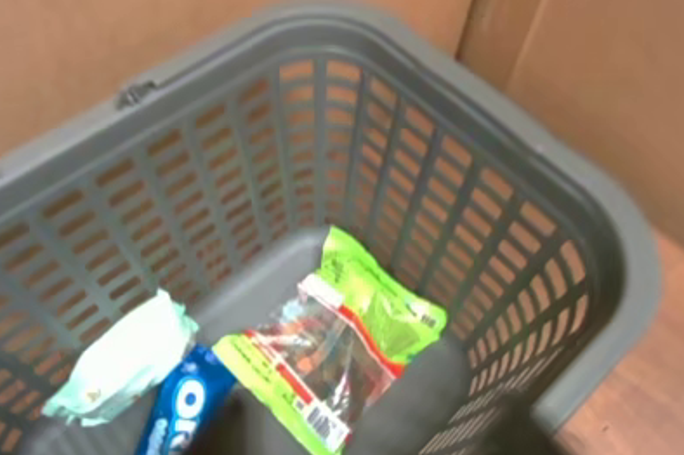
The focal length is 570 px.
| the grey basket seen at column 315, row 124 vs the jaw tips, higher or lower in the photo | higher |
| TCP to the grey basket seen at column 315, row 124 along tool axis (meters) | 0.36 |
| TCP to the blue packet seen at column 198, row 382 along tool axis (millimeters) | 285 |
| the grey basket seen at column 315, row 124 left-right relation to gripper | left |
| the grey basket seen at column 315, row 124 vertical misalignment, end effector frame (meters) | 0.05 down |
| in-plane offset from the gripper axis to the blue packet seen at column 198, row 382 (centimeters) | 14 left and 25 down |
